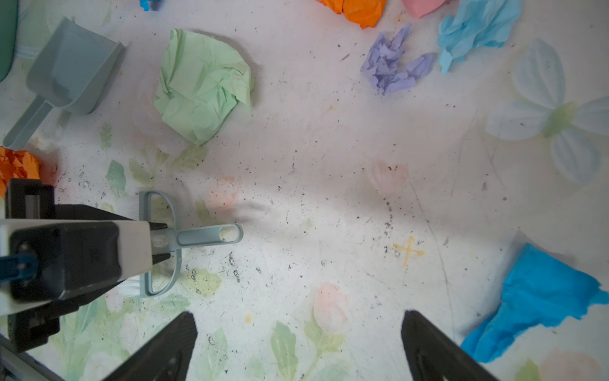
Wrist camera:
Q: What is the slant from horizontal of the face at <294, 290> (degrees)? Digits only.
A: 0
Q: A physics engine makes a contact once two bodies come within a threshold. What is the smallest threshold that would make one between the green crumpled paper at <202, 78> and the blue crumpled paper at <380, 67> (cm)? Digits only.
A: 11
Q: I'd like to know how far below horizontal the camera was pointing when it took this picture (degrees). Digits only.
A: 76
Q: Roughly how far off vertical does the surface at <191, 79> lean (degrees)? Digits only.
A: 85
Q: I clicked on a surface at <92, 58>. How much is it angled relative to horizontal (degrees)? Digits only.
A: 0
